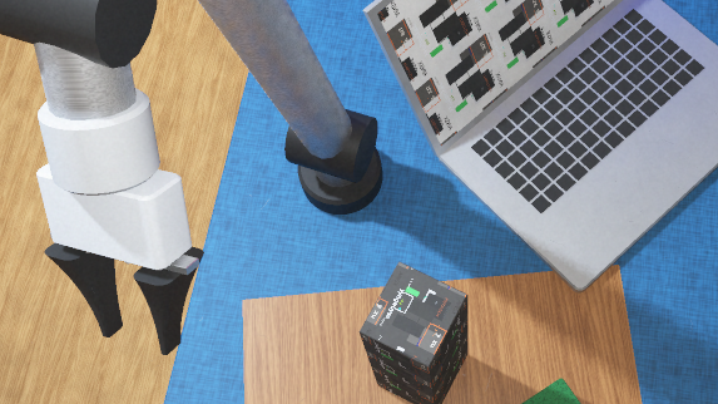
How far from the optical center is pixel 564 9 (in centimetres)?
114.4

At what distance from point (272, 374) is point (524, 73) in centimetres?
43.8

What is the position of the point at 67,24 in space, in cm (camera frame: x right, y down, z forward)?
(-16.5, -10.0, 59.0)

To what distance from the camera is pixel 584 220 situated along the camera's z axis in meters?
1.083

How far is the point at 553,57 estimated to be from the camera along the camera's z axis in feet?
3.823

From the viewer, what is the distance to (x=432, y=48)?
1.065m

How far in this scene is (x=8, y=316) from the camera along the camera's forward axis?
1.956 meters

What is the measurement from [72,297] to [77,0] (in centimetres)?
146.0

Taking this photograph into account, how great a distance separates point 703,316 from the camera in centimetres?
104.0

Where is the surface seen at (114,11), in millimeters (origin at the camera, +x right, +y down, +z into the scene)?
(-140, -109, 599)

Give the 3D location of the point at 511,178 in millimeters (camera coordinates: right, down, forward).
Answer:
(169, -26, 1110)

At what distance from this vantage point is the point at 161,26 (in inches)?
86.18

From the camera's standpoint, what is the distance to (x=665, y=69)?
1146 millimetres

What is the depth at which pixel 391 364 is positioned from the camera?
3.006 feet
